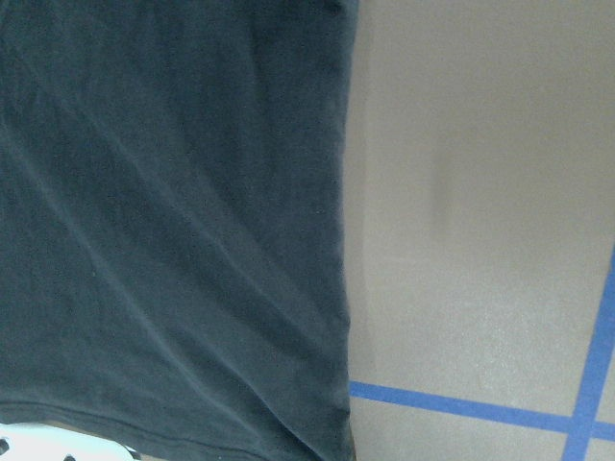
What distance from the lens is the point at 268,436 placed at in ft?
0.845

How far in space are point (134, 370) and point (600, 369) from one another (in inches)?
10.14

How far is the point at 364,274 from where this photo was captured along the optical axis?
0.727ft

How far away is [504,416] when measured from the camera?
0.226 meters

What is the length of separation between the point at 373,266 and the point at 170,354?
13.1cm

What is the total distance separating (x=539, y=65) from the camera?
17.5 cm

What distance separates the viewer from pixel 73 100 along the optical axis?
23.0cm

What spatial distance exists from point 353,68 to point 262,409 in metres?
0.189

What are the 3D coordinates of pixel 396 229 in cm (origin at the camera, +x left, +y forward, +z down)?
(-4.1, 21.0, 0.0)

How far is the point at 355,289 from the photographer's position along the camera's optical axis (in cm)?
22.5

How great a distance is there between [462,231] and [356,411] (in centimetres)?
11.9

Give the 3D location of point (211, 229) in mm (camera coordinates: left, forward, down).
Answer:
(50, 230, 0)

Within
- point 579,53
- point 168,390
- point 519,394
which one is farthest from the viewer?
point 168,390

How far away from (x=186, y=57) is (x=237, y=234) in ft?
0.289

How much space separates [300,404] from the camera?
0.242 metres

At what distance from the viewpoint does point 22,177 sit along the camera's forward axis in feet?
0.839

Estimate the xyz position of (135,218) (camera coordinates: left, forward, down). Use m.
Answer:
(0.094, 0.241, -0.006)

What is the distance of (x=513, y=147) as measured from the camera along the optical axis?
0.612 feet

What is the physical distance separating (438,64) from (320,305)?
125 millimetres

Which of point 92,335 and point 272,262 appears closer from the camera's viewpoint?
point 272,262

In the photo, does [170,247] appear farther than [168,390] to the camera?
No

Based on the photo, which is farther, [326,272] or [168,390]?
[168,390]

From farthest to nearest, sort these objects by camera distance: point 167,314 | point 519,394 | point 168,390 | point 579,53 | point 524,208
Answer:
point 168,390 > point 167,314 > point 519,394 > point 524,208 > point 579,53
